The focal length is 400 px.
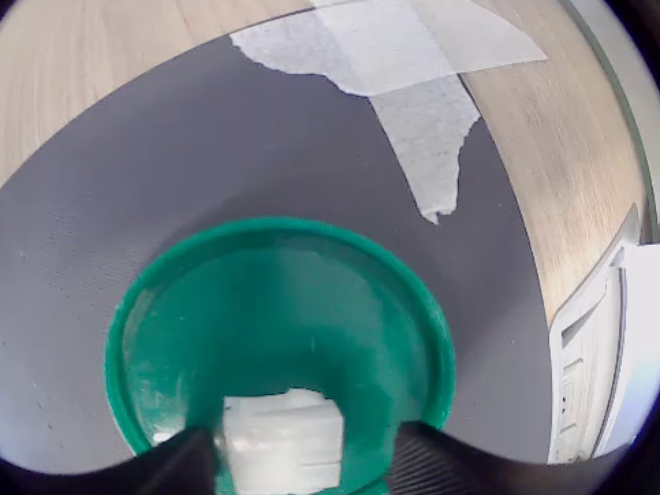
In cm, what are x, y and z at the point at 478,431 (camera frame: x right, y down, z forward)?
(4.9, 6.0, 9.9)

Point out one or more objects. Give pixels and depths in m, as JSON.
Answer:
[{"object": "green lid", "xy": [284, 270], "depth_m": 0.082}, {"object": "white terminal", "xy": [280, 442], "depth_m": 0.076}]

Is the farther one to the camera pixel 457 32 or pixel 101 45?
pixel 457 32

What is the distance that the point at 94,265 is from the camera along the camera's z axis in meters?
0.07

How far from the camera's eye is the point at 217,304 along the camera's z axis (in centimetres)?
8.0

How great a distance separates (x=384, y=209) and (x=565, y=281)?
74 mm

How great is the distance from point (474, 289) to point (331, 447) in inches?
2.15

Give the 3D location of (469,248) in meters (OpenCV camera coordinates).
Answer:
(0.036, 0.000, 0.094)

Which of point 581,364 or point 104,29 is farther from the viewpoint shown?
point 581,364

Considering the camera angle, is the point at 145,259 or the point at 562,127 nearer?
the point at 145,259

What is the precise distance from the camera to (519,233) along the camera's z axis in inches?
3.87

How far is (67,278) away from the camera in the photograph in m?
0.07

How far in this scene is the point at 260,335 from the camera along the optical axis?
8.3 cm

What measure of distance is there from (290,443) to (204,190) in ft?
0.20

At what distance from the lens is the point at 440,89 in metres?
0.09

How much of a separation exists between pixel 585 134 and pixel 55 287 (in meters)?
0.19

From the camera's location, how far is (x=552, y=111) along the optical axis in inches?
4.05

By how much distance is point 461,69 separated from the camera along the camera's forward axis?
9.4 centimetres
